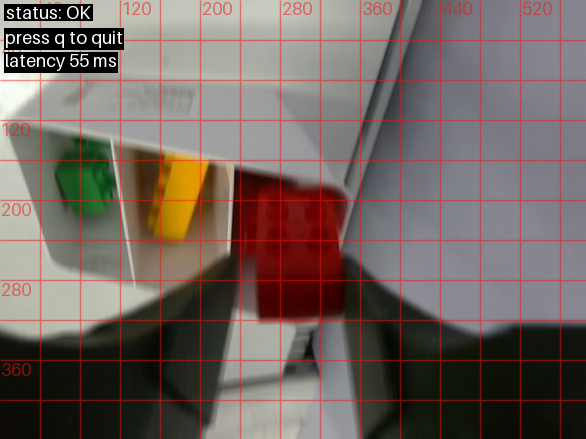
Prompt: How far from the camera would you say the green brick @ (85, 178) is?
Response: About 8.6 in

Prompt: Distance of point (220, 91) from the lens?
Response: About 9.0 in

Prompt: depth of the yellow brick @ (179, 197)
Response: About 8.6 in

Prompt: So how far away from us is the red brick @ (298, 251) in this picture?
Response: About 5.2 in

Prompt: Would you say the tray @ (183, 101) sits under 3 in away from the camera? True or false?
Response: False

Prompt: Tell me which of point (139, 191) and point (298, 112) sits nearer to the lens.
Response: Point (139, 191)

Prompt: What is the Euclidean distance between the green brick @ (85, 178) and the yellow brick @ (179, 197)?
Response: About 2.3 in

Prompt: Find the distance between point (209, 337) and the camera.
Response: About 4.1 in

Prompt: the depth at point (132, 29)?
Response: About 8.2 in

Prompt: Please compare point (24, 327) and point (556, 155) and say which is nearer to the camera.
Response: Point (556, 155)

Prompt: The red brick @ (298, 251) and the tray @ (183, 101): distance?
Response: About 4.9 in

